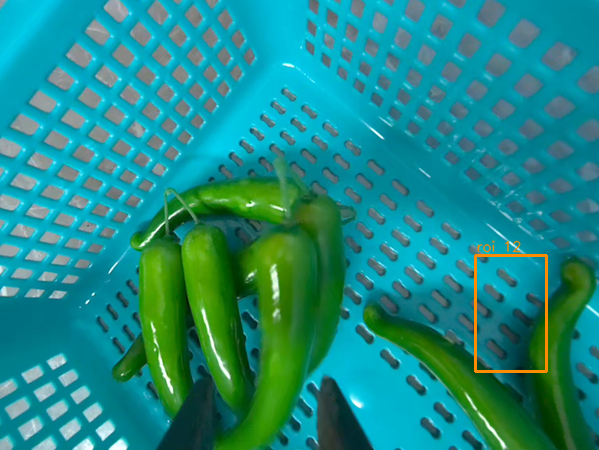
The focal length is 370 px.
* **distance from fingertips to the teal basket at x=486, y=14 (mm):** 122
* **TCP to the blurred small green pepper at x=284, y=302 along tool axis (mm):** 41
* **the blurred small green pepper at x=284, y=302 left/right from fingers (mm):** 6 to the right
